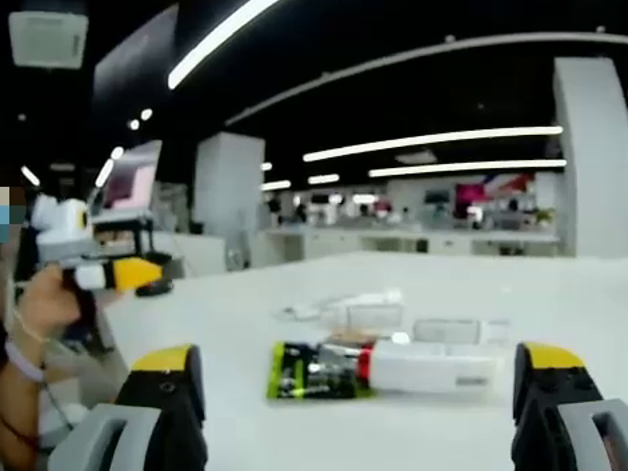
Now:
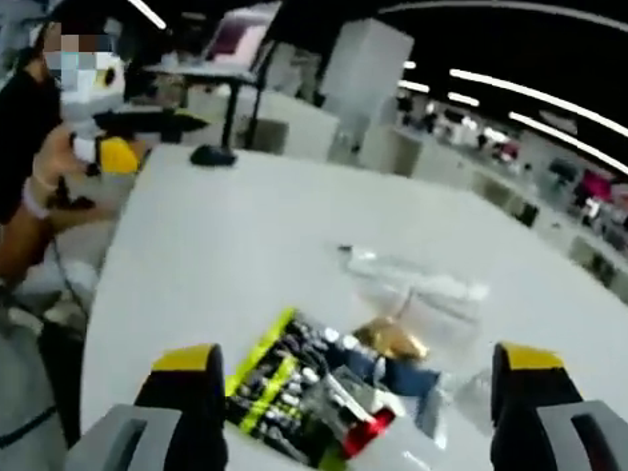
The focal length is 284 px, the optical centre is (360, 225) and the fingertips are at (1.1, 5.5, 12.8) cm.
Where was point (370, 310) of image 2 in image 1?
[326, 331]
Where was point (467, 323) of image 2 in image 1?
[393, 305]
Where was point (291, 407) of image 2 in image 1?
[317, 381]
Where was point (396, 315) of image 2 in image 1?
[345, 326]
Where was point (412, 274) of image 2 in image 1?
[343, 301]
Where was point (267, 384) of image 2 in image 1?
[294, 377]
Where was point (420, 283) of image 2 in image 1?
[351, 302]
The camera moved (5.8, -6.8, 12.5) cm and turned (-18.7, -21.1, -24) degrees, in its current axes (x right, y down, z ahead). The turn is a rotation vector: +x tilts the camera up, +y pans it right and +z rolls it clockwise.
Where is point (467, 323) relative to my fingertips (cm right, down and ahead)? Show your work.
Same point in image 1: (393, 305)
Lens distortion: too large to triangulate
Depth by eye: about 26.6 cm
Right of the camera: about 11.1 cm
Down from the camera: about 10.1 cm
From the fingertips = (right, down, depth) - fingertips = (11.1, 10.1, 26.6) - (1.1, 5.5, 12.8) = (10.0, 4.6, 13.8) cm
If I closed now, would that point be between the fingertips? no
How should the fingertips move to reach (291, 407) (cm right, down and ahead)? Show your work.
Same point in image 1: (317, 381)
Lens distortion: too large to triangulate
Depth by eye: about 15.4 cm
Right of the camera: about -4.5 cm
Down from the camera: about 11.9 cm
From the fingertips = (right, down, depth) - fingertips = (-4.5, 11.9, 15.4) - (1.1, 5.5, 12.8) = (-5.6, 6.4, 2.6) cm
If I closed now, would that point be between the fingertips? no
